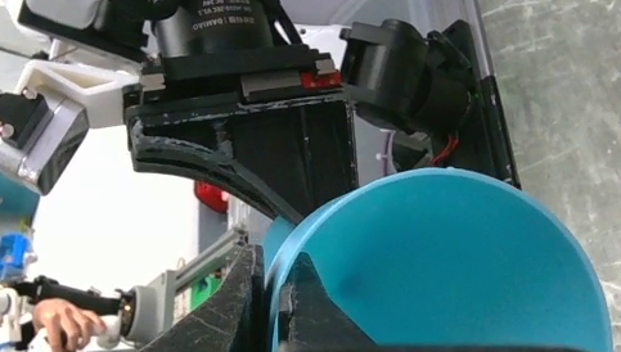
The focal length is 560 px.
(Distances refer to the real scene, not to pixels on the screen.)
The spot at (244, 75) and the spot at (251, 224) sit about 69.7 centimetres from each other.
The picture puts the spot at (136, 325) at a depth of 104.3 centimetres.
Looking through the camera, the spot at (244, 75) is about 24.4 centimetres away.
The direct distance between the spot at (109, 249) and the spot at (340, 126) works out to 253.3 centimetres.
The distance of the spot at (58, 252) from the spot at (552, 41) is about 241.6 centimetres.
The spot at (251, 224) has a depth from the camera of 92.7 centimetres.
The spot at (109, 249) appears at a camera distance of 258.5 centimetres.
